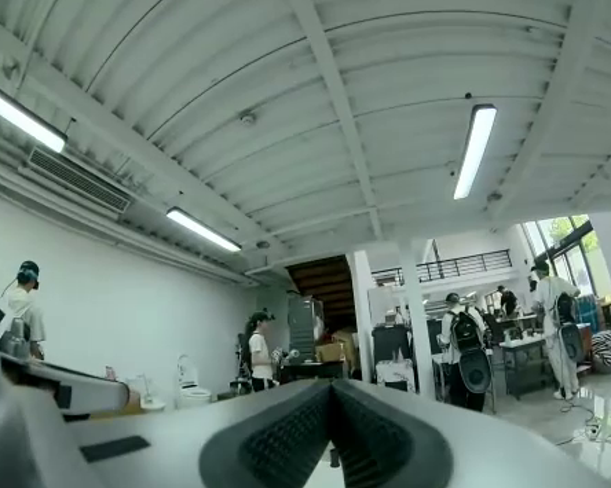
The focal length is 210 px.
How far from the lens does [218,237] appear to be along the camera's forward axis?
266.6 centimetres

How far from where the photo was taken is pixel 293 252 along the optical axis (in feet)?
12.59

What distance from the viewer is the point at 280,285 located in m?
5.26

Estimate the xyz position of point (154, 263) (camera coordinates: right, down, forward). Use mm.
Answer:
(-2461, 235, 3075)

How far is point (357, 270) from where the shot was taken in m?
3.74

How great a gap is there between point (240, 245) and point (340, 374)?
233.7 centimetres

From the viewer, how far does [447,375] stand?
169.9cm

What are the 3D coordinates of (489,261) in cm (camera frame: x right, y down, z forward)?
(660.1, 41.3, 581.8)

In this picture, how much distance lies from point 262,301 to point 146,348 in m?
2.92

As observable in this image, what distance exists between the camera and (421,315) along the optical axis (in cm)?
257.7

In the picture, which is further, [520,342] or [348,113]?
[520,342]

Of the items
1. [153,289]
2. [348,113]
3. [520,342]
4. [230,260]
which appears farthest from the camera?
[230,260]

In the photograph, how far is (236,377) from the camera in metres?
3.77

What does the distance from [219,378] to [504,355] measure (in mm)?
4934

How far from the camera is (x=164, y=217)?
281.2 cm

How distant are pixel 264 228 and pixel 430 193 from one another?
2455 mm

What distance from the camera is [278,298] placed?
512.8cm

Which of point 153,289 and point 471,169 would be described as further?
point 153,289

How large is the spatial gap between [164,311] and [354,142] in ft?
11.63

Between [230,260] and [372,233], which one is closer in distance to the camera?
[372,233]

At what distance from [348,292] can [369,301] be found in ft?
1.65

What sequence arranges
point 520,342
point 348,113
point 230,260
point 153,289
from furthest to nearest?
1. point 230,260
2. point 153,289
3. point 520,342
4. point 348,113

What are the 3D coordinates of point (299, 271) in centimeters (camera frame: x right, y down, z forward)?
(-13.8, 58.2, 442.4)
